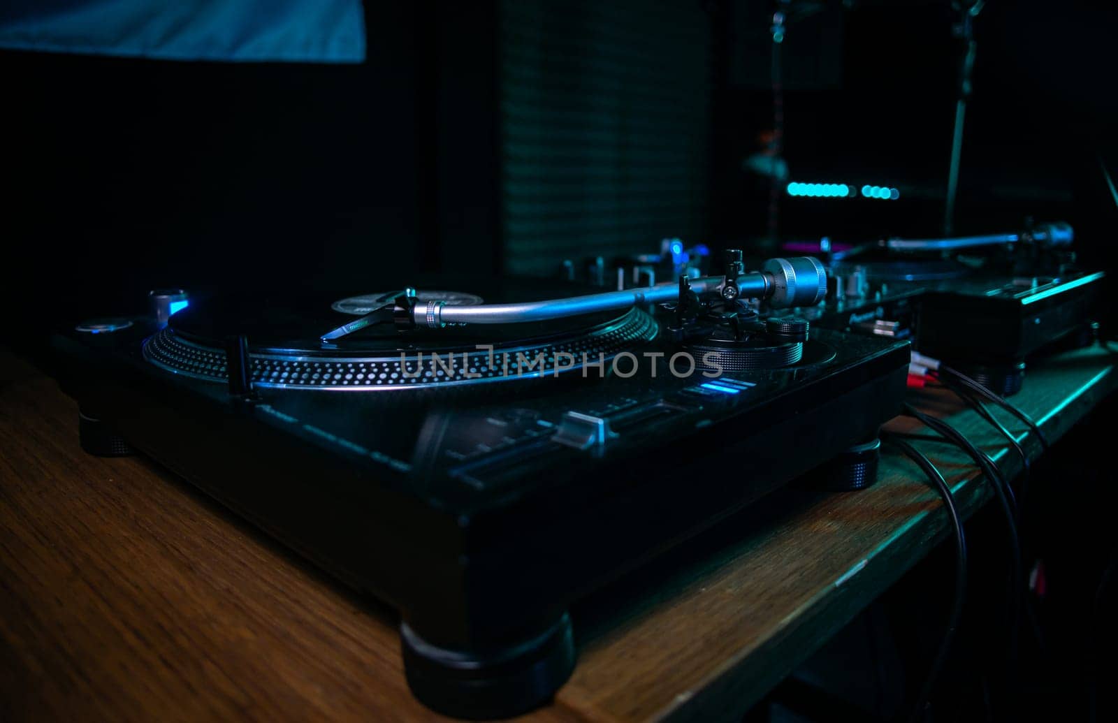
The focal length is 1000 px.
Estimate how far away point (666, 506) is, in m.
0.511
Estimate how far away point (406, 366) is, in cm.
59.5
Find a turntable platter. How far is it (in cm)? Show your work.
Pixel: (380, 343)
Opposite edges: (148, 343), (657, 330)
Apparent size = sqrt((657 - 148)^2 + (343 - 330)^2) = 509 px
True size: about 32.5 cm
Distance = focal length * true size / apparent size = 1000 * 32.5 / 509 = 63.9 cm
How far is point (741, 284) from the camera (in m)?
0.680
